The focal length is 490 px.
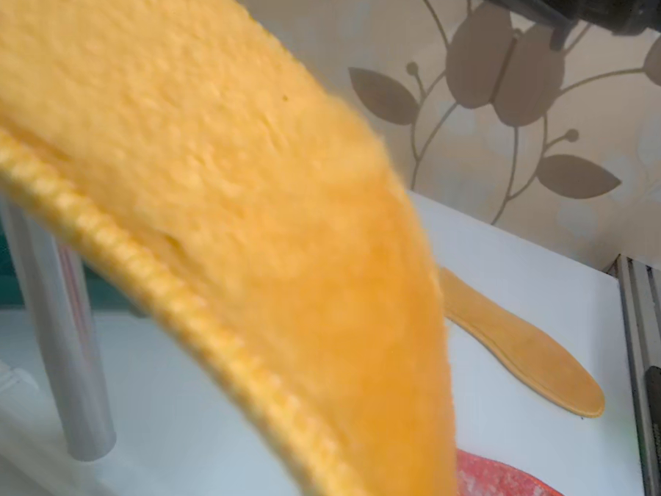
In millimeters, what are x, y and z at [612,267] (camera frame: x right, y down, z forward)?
(420, 27, 672)

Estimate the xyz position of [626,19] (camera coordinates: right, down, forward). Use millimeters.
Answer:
(111, -80, 171)

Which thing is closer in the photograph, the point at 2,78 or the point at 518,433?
the point at 2,78

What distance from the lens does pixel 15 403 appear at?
32.7 cm

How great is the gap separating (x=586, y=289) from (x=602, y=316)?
0.04 metres

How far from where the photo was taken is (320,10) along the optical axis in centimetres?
68.4

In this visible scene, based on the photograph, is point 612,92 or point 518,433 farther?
point 612,92

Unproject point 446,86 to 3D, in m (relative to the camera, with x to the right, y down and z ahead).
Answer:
(0.161, -0.205, 0.661)

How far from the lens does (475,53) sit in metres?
0.62

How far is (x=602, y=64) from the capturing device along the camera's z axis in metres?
0.57

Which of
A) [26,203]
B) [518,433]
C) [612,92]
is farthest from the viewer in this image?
[612,92]

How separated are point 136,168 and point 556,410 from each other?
0.46 meters

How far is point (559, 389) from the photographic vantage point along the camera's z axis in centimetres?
45.1

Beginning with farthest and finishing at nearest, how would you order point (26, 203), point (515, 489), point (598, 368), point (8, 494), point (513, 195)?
1. point (513, 195)
2. point (598, 368)
3. point (515, 489)
4. point (8, 494)
5. point (26, 203)

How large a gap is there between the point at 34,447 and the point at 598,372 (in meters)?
0.49

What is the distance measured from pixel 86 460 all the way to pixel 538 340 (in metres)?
0.41

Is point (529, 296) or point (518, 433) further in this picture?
point (529, 296)

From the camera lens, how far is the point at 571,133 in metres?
0.62

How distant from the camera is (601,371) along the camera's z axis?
0.48 meters

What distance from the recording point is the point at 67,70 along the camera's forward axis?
0.264ft

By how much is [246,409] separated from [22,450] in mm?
316

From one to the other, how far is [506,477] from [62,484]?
303mm

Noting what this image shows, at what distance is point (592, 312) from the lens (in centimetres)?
55.1
